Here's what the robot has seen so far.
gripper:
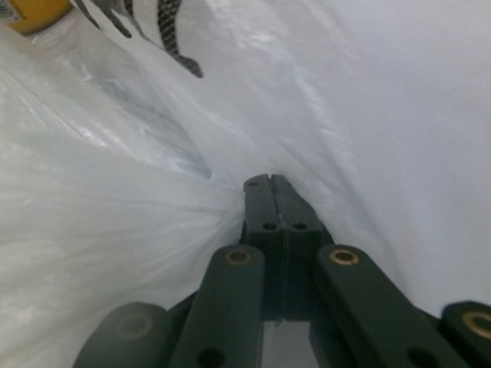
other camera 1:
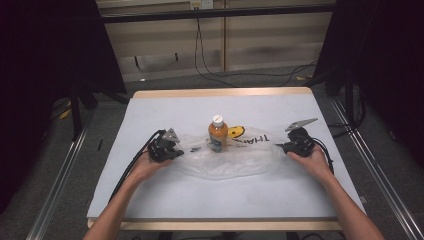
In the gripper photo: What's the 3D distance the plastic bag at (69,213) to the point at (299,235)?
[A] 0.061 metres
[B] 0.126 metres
[B] 0.126 metres
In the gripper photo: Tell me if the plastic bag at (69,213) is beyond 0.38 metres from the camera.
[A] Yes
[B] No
[B] No
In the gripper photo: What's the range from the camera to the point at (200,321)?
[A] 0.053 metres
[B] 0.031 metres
[A] 0.053 metres
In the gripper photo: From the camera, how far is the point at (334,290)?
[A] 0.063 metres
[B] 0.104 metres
[A] 0.063 metres
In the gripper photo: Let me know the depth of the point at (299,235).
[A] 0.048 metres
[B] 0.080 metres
[B] 0.080 metres
